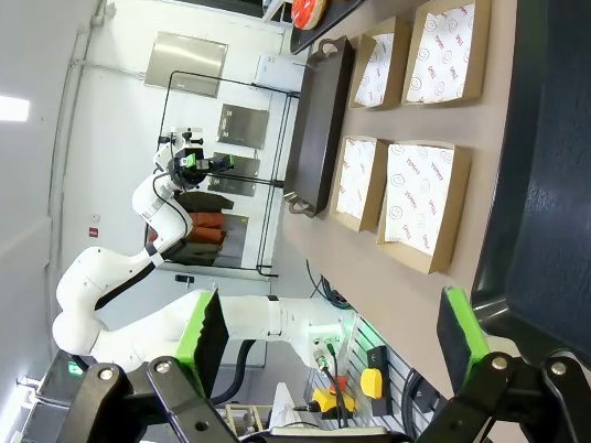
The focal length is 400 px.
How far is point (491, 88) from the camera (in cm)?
40.3
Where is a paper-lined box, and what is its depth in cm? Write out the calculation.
Pixel: (361, 172)
Opposite edges: (351, 229), (367, 136)
Span in pixels = sqrt((367 - 351)**2 + (229 - 136)**2) = 94 px
Physical span ~ 15.1 cm
Distance = focal length * physical span / span in pixels = 400 * 15.1 / 94 = 64.3 cm
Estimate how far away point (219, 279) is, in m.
4.244
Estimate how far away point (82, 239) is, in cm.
380.3
